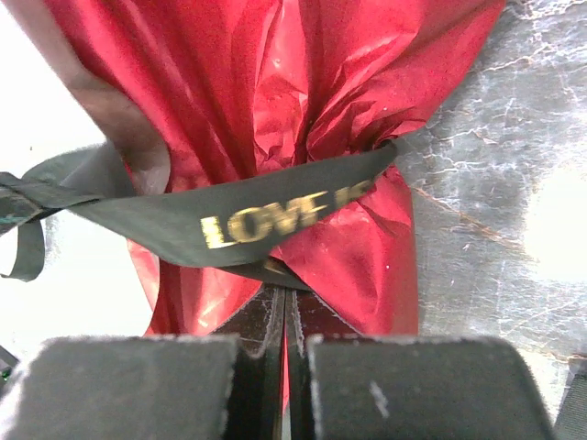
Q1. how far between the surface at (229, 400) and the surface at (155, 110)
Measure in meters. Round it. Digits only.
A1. 0.12

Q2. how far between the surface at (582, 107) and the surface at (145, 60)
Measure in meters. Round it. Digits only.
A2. 0.15

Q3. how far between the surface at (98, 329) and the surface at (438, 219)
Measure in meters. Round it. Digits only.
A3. 0.28

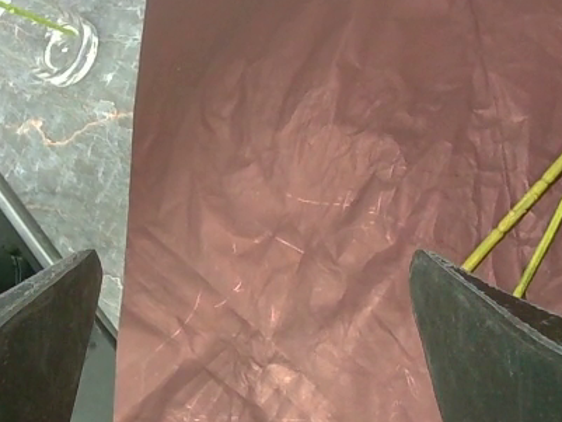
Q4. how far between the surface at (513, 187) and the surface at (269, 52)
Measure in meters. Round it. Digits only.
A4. 0.19

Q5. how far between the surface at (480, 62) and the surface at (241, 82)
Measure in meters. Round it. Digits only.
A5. 0.16

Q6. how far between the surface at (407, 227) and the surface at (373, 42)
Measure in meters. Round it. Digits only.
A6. 0.12

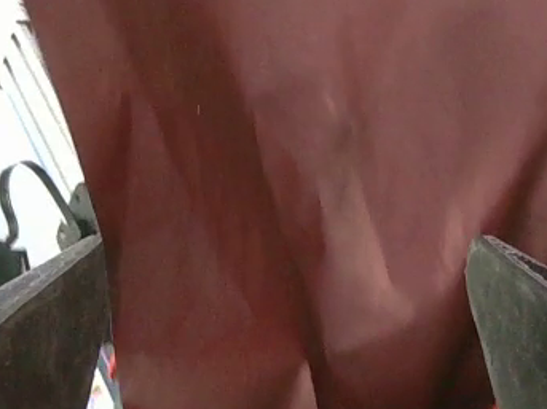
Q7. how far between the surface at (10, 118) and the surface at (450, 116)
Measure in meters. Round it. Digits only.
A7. 0.52

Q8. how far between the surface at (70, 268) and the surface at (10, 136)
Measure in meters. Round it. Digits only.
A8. 0.56

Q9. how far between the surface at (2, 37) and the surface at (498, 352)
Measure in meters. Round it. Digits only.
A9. 0.62

